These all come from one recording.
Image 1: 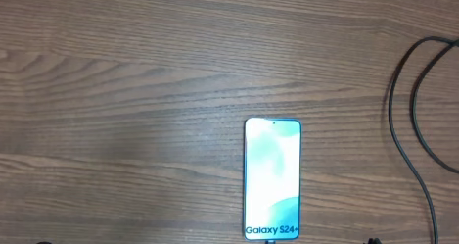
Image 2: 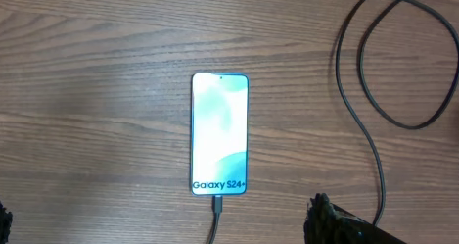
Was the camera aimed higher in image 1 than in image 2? Yes.
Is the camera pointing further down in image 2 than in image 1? Yes.
